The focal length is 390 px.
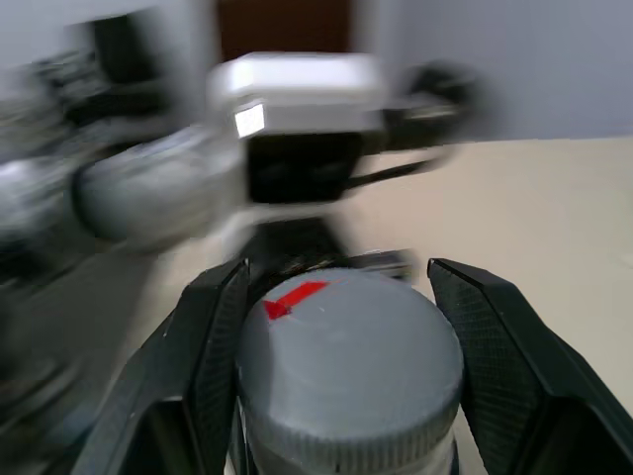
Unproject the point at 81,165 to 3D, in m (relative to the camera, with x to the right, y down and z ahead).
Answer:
(-0.147, -0.044, 0.250)

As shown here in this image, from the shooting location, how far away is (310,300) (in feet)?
0.284

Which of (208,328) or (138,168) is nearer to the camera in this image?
(208,328)

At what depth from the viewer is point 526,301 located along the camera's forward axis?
0.072 m

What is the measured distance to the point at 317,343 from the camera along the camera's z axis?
0.077m

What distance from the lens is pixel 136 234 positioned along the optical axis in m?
0.250

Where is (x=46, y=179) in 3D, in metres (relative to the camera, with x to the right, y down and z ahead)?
(-0.166, -0.034, 0.245)

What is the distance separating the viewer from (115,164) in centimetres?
24.1

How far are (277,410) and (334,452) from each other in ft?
0.038

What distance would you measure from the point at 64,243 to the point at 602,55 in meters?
1.065

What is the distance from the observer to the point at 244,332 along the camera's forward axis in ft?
0.277

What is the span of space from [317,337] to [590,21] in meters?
1.089

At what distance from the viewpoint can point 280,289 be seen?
9.1 cm

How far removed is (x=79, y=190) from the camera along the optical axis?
24.4 cm

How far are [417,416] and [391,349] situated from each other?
0.013 meters

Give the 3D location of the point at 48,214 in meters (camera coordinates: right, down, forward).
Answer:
(-0.166, -0.012, 0.246)

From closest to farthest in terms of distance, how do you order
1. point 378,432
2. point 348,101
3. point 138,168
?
point 378,432
point 348,101
point 138,168

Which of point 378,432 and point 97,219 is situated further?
point 97,219

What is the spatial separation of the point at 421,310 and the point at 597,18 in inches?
42.18

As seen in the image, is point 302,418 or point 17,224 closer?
point 302,418

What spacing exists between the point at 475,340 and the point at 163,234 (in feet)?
0.713

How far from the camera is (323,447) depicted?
64 millimetres

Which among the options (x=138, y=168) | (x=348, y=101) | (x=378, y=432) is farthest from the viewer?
(x=138, y=168)
